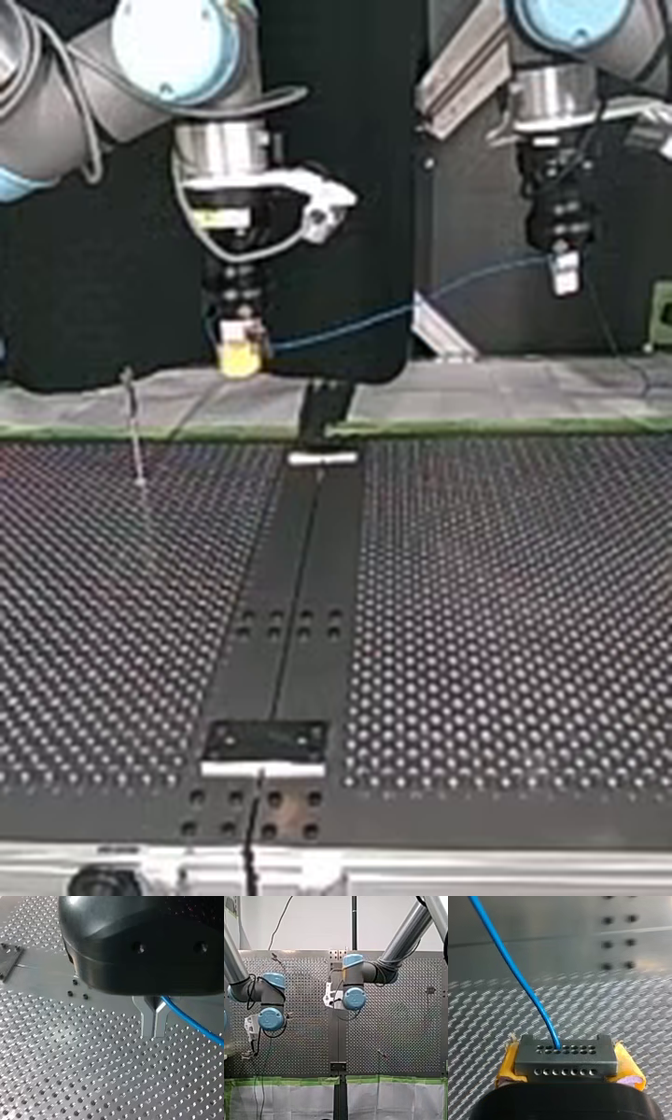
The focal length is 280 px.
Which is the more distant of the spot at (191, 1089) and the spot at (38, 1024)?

The spot at (38, 1024)

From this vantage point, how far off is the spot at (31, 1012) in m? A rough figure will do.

0.53 metres

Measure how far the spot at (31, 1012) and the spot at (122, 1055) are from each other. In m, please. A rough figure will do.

0.19 metres

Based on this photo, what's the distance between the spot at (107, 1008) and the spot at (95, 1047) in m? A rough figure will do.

0.09 metres

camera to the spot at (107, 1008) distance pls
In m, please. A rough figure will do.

0.53 metres

